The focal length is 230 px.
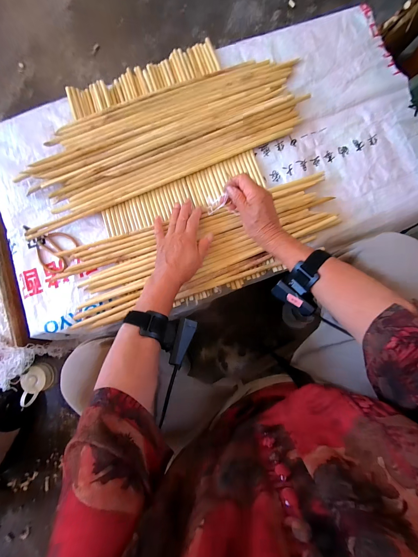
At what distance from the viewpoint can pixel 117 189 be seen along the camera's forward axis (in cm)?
44.1

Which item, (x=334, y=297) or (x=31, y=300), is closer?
(x=334, y=297)

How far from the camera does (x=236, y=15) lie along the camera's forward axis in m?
0.778

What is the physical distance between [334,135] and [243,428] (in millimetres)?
534

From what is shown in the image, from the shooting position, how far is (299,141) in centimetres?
45.6

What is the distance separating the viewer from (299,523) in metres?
0.154

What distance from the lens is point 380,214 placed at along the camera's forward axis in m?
0.435

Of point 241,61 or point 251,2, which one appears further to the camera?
point 251,2

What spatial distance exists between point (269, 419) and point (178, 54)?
0.661 m

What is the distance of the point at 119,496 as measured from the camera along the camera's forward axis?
0.185 meters

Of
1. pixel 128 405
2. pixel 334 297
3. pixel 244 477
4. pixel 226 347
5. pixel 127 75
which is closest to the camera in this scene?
pixel 244 477

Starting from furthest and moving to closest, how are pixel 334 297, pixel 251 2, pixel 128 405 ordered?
pixel 251 2 > pixel 334 297 > pixel 128 405

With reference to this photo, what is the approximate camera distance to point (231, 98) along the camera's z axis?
44.1cm

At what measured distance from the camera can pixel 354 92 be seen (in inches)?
17.92

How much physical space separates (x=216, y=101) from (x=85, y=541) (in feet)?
1.970

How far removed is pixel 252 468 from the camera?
20.7 cm

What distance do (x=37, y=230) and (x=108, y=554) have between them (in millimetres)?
492

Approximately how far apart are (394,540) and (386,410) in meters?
0.087

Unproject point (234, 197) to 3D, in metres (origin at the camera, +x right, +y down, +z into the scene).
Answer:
(0.042, -0.129, 0.371)

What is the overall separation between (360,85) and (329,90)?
0.191 ft

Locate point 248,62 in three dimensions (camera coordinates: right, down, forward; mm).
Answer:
(79, -429, 460)

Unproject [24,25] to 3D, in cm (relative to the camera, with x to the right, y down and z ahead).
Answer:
(-62.8, -85.9, 78.5)
